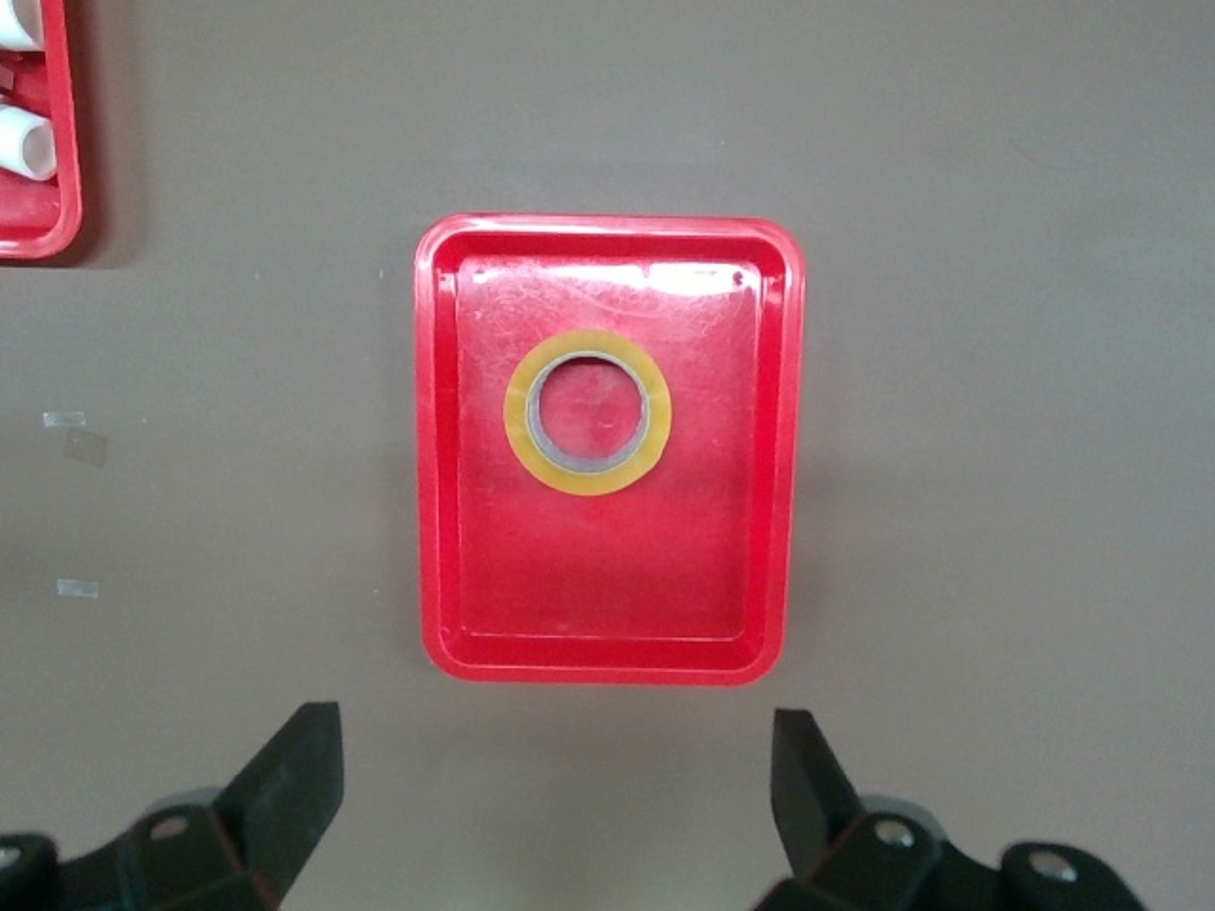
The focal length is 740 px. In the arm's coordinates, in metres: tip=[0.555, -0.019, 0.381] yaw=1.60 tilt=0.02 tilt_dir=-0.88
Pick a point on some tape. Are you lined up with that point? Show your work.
Tape: pixel (579, 475)
Spot straight below the gripper: (597, 485)
Offset right in the image: about -0.012 m
Offset up in the image: about 0.006 m
Image right, in the arm's axes = (cos(yaw), sin(yaw)) = (cos(1.60), sin(1.60)) = (-0.029, 1.000)
Image up, in the arm's axes = (-sin(yaw), cos(yaw)) = (-1.000, -0.029)
Move = offset right * image right + offset up * image up = -0.012 * (-0.029, 1.000) + 0.006 * (-1.000, -0.029) = (-0.006, -0.012) m
New position = tip + move = (0.555, -0.019) + (-0.006, -0.012) = (0.549, -0.031) m
Length of the move = sqrt((-0.006)^2 + (-0.012)^2) = 0.013 m
Lined up (within 0.02 m)? 0.013 < 0.02, so yes
